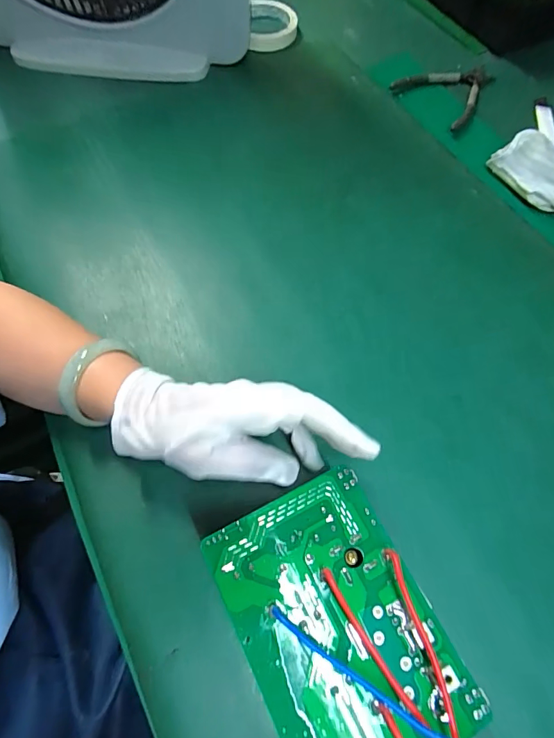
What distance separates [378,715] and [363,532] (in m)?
0.095

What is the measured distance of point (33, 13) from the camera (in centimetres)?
48.5

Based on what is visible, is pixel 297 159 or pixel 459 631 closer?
pixel 459 631

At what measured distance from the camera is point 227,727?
0.262 m

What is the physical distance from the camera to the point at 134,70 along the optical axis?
516 millimetres

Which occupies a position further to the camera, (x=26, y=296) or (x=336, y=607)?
(x=26, y=296)

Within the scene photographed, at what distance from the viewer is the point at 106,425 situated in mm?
323

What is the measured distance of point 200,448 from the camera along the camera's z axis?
252mm

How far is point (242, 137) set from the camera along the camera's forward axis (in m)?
0.526

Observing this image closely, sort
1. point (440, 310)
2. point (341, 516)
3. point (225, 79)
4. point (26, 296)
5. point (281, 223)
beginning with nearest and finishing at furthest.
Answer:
point (341, 516)
point (26, 296)
point (440, 310)
point (281, 223)
point (225, 79)

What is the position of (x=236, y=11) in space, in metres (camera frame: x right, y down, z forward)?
(-0.055, -0.486, 0.549)

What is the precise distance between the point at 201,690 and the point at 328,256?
0.395m

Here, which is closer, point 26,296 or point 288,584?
point 288,584

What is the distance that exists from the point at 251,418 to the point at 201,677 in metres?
0.180

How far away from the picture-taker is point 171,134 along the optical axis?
20.43 inches

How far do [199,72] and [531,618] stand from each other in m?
0.663

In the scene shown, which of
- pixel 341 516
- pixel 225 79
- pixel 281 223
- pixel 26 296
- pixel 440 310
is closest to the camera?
pixel 341 516

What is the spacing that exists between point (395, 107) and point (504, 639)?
568mm

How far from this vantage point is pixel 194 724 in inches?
10.35

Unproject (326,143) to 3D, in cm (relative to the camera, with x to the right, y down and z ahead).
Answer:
(6.3, -28.5, 50.9)

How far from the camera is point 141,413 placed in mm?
270

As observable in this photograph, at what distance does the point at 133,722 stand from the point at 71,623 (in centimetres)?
10.6

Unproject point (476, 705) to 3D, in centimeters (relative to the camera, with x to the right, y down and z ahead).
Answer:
(11.3, 19.1, 22.8)
